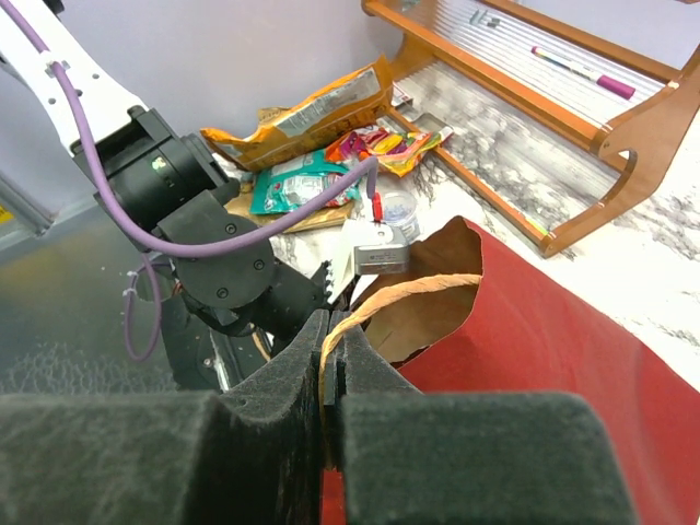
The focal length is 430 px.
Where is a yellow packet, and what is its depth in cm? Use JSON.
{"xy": [351, 103], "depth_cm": 60.5}
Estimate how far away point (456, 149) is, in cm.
68.3
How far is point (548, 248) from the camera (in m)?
0.516
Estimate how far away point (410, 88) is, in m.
0.809
